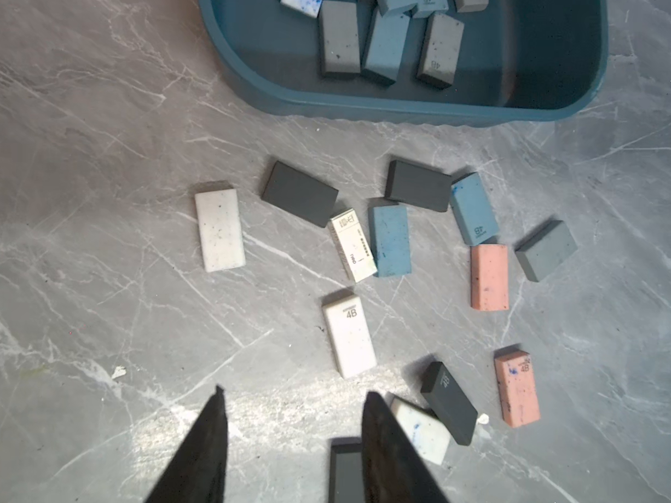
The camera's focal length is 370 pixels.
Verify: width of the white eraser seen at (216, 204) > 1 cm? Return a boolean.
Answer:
True
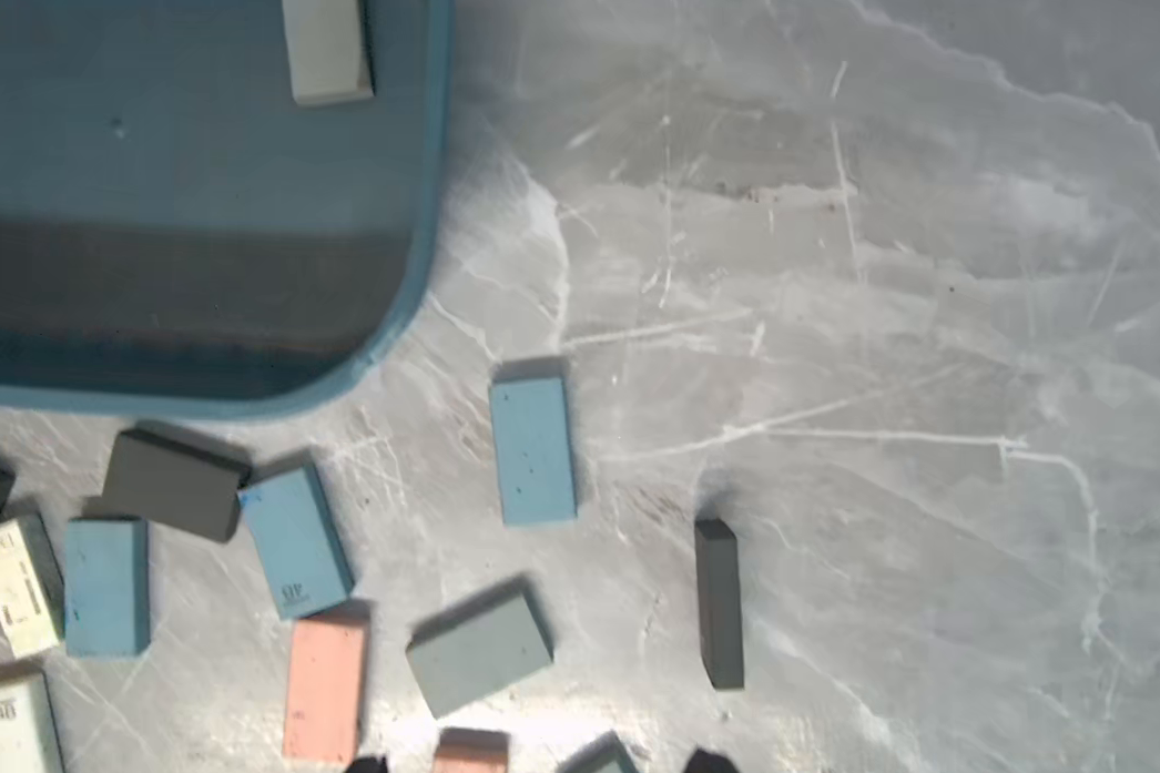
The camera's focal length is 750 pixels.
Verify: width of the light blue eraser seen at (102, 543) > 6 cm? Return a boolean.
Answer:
False
